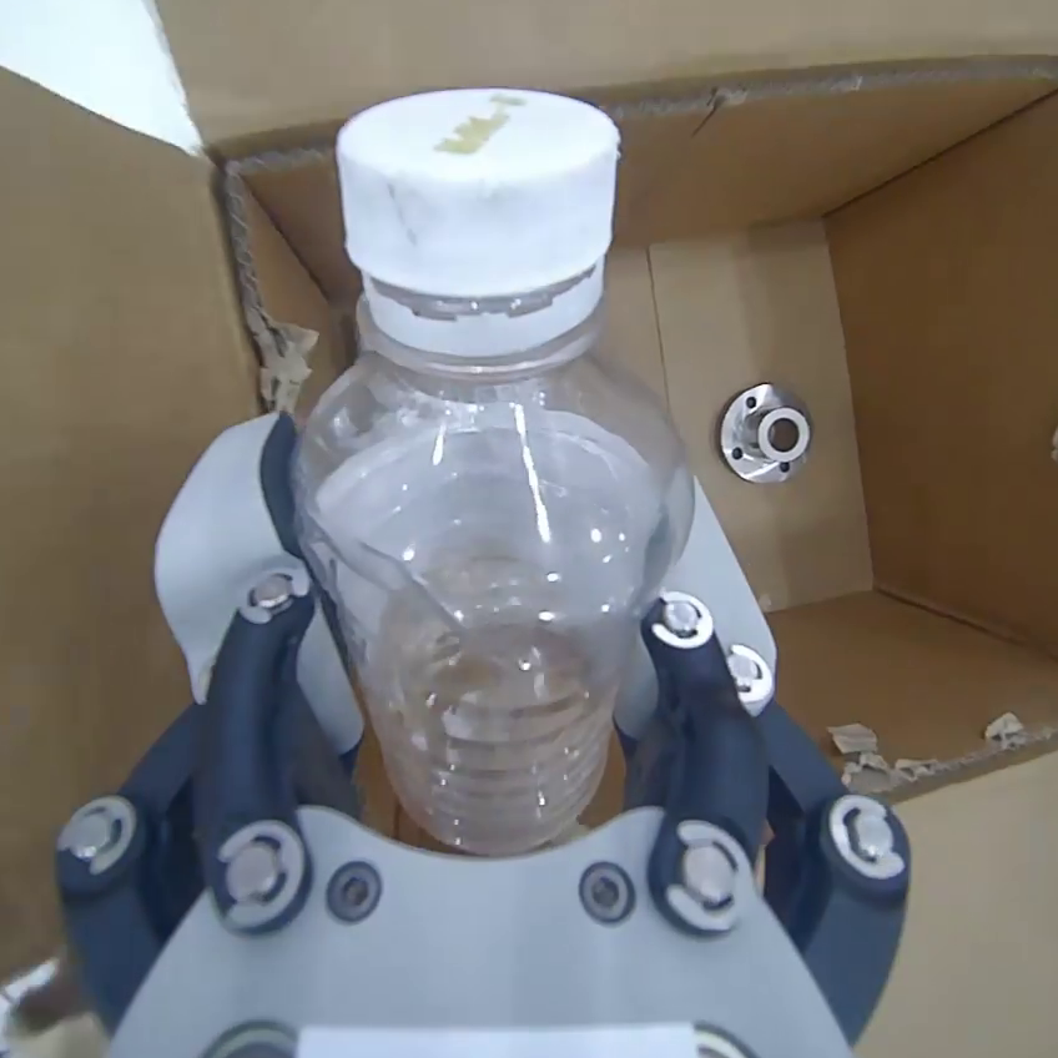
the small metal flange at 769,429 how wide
5.5 centimetres
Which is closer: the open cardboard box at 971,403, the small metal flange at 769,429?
The open cardboard box
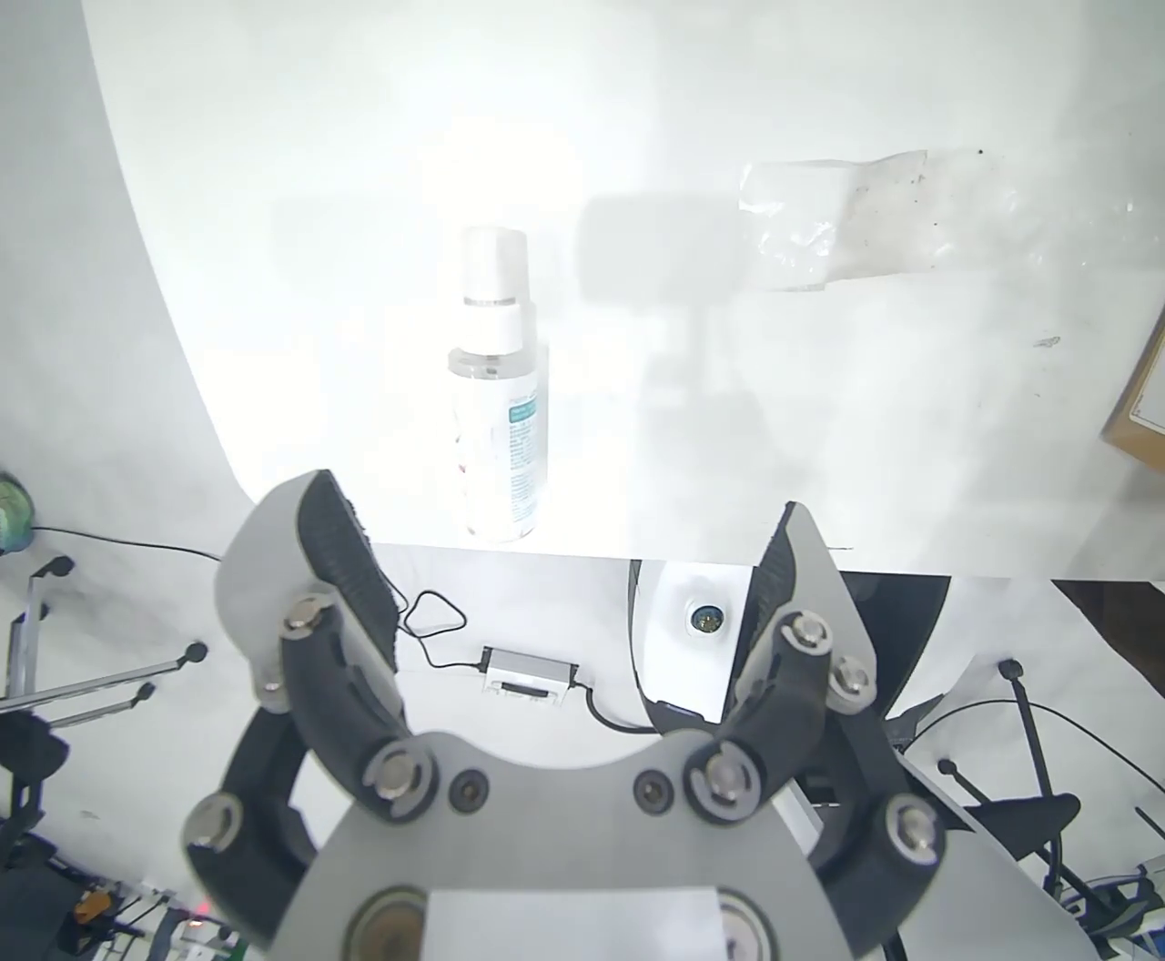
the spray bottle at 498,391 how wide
3.7 centimetres
